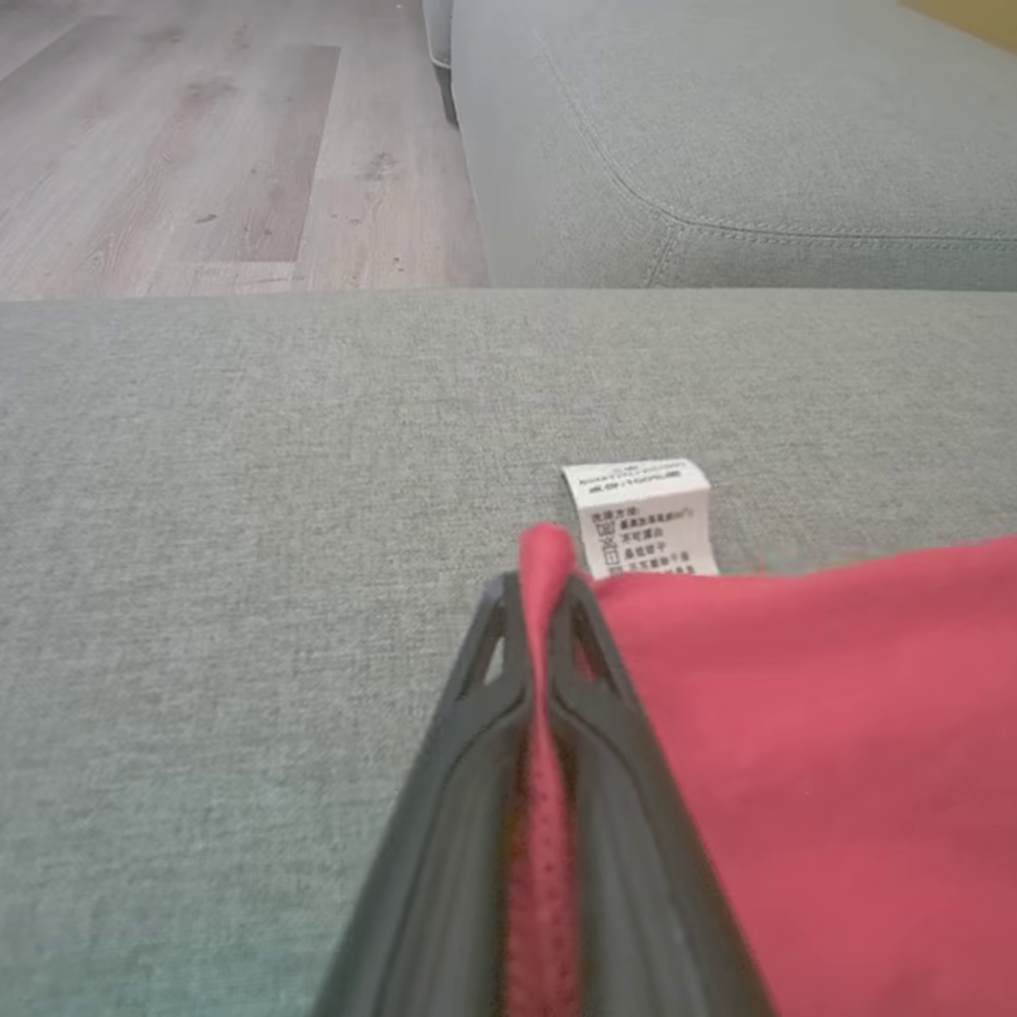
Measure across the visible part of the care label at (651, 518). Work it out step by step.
True size ≈ 2.7 cm
Endpoints: (578, 524), (708, 515)
Size in pixels = √((708 - 578)² + (524 - 515)²) = 130 px
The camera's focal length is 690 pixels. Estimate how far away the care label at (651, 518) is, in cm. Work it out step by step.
Distance = focal length · true size / size in pixels = 690 · 2.7 / 130 = 14.3 cm
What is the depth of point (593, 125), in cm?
46.8
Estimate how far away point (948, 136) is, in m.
0.438
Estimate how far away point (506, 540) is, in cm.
14.1
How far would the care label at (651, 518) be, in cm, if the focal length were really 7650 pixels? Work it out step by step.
Distance = focal length · true size / size in pixels = 7650 · 2.7 / 130 = 158.9 cm
